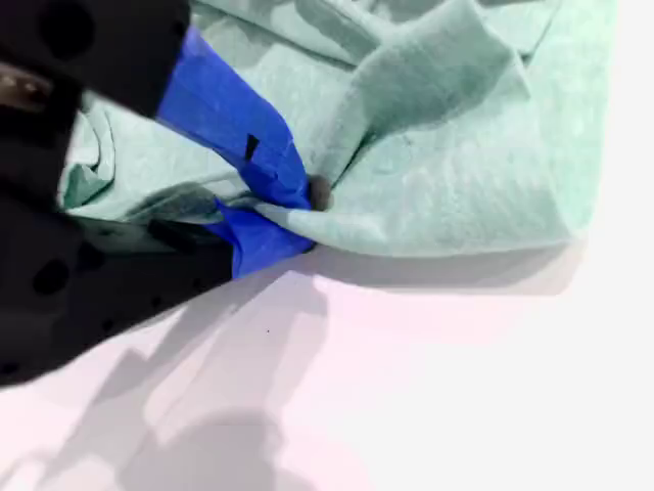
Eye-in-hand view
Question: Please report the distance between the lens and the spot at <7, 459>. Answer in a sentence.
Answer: Seen from the camera, the spot at <7, 459> lies at a depth of 16 cm.

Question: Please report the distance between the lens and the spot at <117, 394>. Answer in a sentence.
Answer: Seen from the camera, the spot at <117, 394> lies at a depth of 15 cm.

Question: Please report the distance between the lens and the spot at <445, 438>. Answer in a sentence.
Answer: Seen from the camera, the spot at <445, 438> lies at a depth of 11 cm.

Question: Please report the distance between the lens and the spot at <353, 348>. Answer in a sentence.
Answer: Seen from the camera, the spot at <353, 348> lies at a depth of 13 cm.

